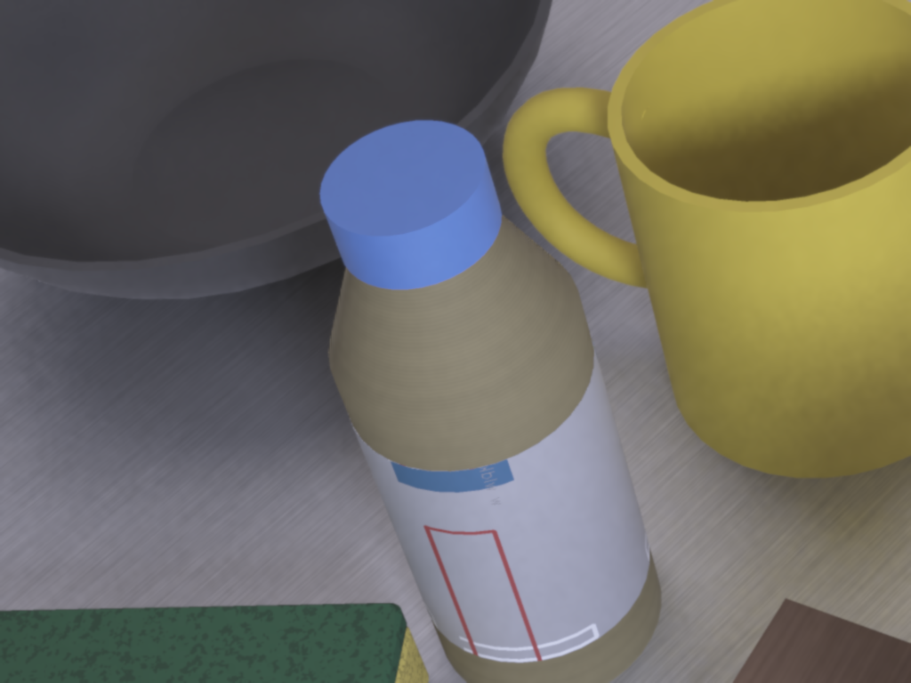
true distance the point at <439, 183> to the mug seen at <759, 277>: 8.7 cm
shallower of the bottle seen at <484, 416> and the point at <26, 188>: The bottle seen at <484, 416>
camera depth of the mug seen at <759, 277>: 43.8 cm
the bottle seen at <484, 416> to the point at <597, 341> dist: 13.5 cm
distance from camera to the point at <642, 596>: 45.2 cm
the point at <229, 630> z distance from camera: 45.5 cm
